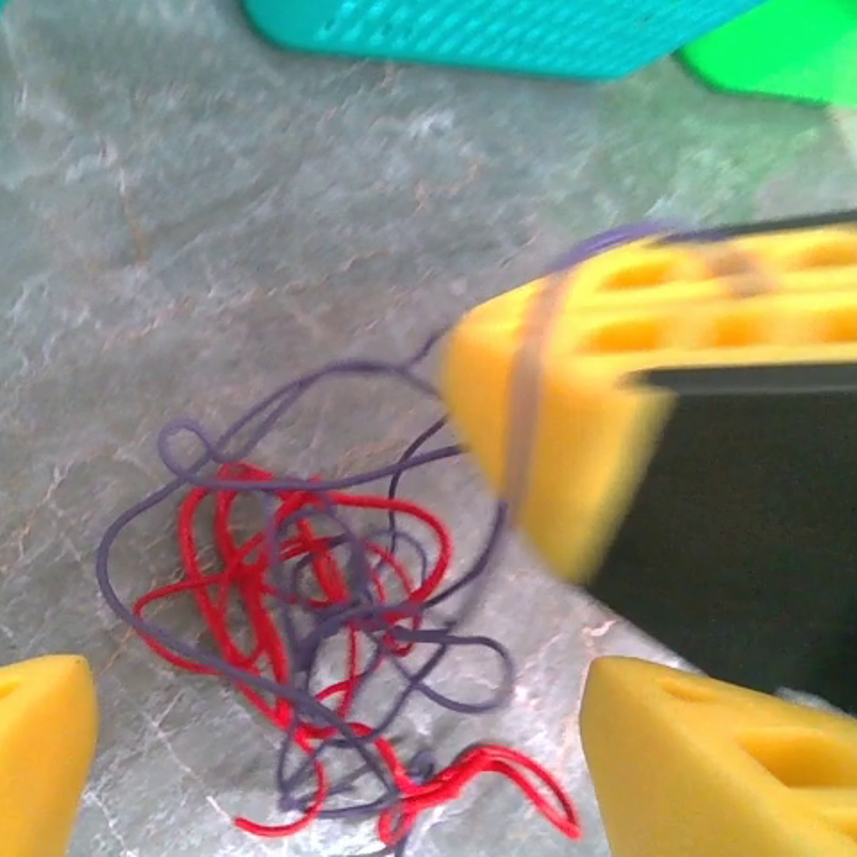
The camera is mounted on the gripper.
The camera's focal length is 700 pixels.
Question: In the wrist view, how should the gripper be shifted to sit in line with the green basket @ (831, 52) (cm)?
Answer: Right 24.4 cm, up 9.0 cm

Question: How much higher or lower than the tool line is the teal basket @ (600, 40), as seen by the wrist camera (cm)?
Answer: Up 9.1 cm

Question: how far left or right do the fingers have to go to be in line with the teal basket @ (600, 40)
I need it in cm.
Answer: Right 10.2 cm

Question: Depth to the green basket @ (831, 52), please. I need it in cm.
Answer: 34.7 cm

